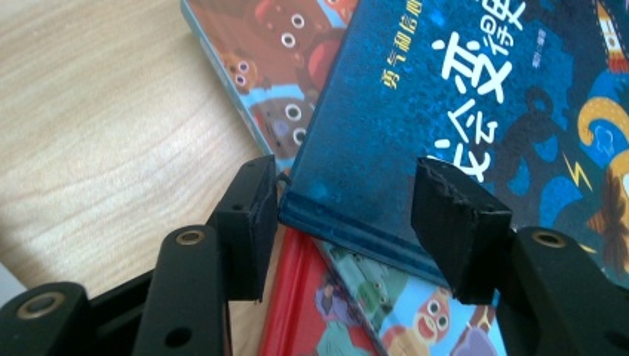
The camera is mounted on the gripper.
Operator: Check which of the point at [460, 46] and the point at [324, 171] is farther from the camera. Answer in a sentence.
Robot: Comparing how far the point at [460, 46] and the point at [324, 171] are from the camera, the farther is the point at [460, 46].
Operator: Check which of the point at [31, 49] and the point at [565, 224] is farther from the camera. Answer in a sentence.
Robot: Comparing how far the point at [31, 49] and the point at [565, 224] are from the camera, the farther is the point at [565, 224].
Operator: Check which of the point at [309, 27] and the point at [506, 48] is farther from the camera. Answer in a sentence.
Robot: Comparing how far the point at [309, 27] and the point at [506, 48] are from the camera, the farther is the point at [506, 48].
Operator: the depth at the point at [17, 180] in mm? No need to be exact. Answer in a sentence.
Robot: In this image, the depth of the point at [17, 180] is roughly 111 mm.
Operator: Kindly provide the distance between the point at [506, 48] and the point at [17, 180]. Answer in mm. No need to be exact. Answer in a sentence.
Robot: The straight-line distance between the point at [506, 48] and the point at [17, 180] is 208 mm.
